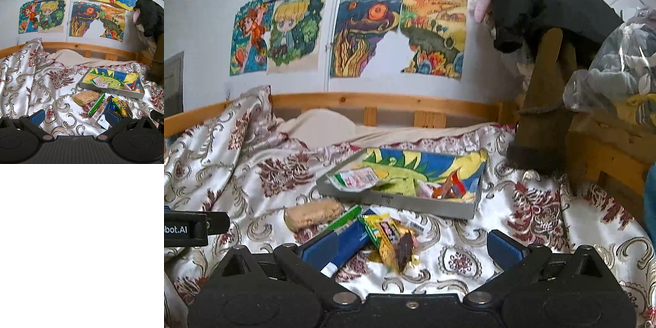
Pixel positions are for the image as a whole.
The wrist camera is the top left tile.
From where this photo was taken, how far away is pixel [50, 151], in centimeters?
4.1 centimetres.
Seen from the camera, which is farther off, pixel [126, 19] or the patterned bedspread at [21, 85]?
Pixel [126, 19].
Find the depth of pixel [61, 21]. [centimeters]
71.9 centimetres.
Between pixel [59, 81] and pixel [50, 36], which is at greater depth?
Pixel [50, 36].
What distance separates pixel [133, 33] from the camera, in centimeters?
75.5 centimetres.
